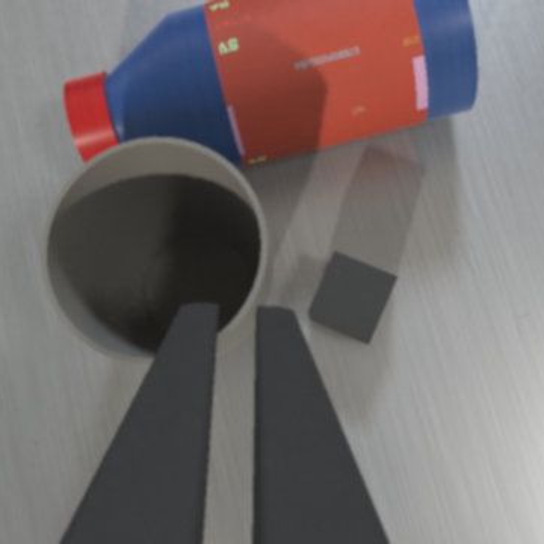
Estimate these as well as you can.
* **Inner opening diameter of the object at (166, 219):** 0.057 m
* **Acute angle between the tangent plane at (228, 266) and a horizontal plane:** 0 degrees
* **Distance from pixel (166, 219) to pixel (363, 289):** 0.068 m
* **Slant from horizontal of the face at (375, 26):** 11 degrees
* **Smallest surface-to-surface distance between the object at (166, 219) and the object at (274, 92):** 0.008 m
